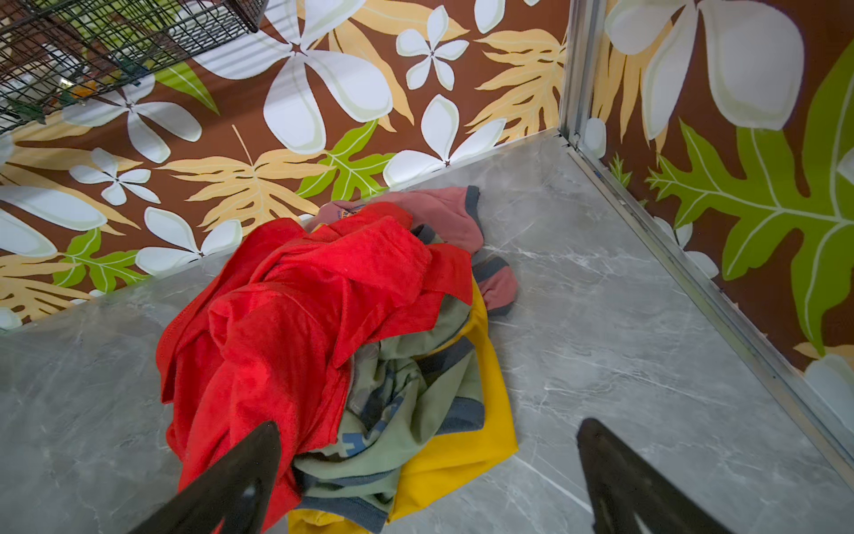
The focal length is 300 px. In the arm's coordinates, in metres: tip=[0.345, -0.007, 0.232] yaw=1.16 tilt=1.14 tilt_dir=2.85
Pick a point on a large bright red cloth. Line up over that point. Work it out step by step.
Large bright red cloth: at (300, 314)
Spot straight below the gripper: (489, 485)
Offset right in the image ≈ -0.100 m
Offset up in the image ≈ 0.083 m
Image right, in the arm's axes = (cos(yaw), sin(yaw)) = (cos(1.16), sin(1.16)) = (0.399, 0.917)
Image up, in the arm's axes = (-sin(yaw), cos(yaw)) = (-0.917, 0.399)
Move = offset right × image right + offset up × image up = -0.100 × (0.399, 0.917) + 0.083 × (-0.917, 0.399) = (-0.116, -0.059) m
Target = tip + move = (0.345, -0.007) + (-0.116, -0.059) = (0.229, -0.066) m
Length of the move = √((-0.116)² + (-0.059)²) = 0.130 m
Lined up already (within 0.02 m)? 0.130 ≥ 0.02, so no
